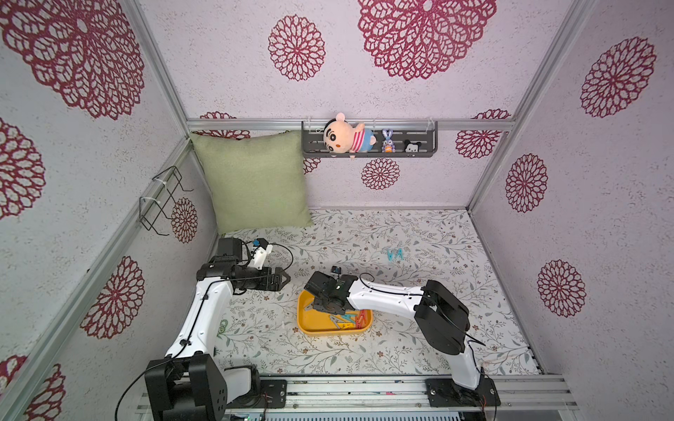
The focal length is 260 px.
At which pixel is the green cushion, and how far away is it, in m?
(258, 182), 0.985 m
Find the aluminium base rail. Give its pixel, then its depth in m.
(445, 390), 0.755 m
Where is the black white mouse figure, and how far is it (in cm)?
(410, 147), 93.7 cm
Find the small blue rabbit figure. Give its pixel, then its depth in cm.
(388, 145), 92.1 cm
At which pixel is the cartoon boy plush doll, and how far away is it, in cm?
(340, 136), 86.1 cm
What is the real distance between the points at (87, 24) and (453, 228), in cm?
131.4
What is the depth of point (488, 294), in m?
0.964
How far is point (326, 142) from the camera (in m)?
0.895
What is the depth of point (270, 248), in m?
0.778
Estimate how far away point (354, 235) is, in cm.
114.3
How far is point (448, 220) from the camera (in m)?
1.205
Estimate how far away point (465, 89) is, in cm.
88.7
